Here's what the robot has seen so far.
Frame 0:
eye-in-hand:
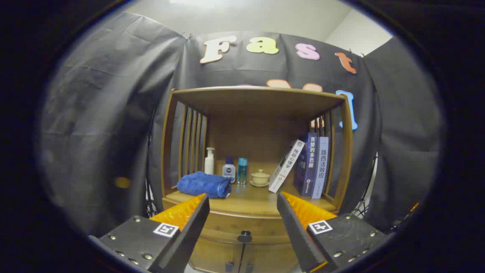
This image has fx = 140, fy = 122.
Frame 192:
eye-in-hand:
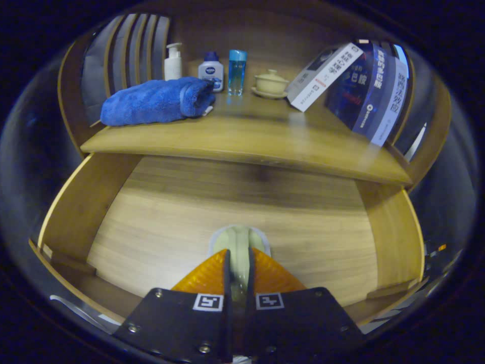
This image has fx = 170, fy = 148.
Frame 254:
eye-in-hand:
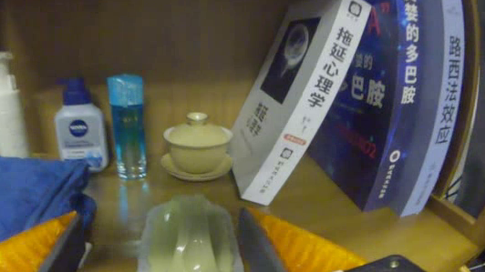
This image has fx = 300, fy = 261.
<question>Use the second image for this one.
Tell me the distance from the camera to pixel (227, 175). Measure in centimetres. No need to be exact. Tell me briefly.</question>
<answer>The range from the camera to pixel (227, 175) is 29 centimetres.</answer>
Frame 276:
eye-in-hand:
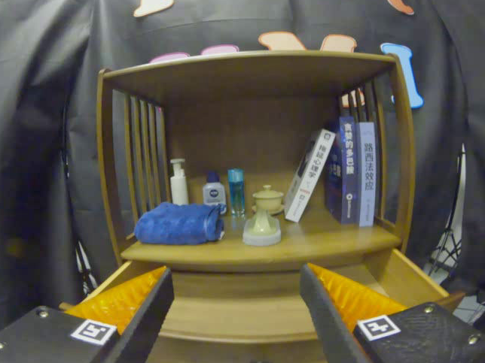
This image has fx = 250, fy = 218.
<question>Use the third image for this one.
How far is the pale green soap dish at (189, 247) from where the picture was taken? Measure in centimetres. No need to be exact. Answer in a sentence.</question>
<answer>From the lens, the pale green soap dish at (189, 247) is about 17 centimetres away.</answer>
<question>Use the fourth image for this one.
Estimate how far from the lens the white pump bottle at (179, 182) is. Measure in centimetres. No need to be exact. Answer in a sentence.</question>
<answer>In camera coordinates, the white pump bottle at (179, 182) has a depth of 64 centimetres.</answer>
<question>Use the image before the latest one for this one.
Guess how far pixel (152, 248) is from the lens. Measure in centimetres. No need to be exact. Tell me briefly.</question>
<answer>Pixel (152, 248) has a depth from the camera of 18 centimetres.</answer>
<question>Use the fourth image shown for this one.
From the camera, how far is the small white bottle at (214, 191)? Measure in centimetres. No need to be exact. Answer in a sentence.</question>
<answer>The small white bottle at (214, 191) has a depth from the camera of 65 centimetres.</answer>
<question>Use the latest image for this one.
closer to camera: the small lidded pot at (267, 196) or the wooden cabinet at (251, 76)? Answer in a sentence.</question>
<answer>In the depth comparison of the small lidded pot at (267, 196) and the wooden cabinet at (251, 76), the closer one is the wooden cabinet.</answer>
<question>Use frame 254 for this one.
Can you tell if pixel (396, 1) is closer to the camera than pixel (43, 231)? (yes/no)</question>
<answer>no</answer>
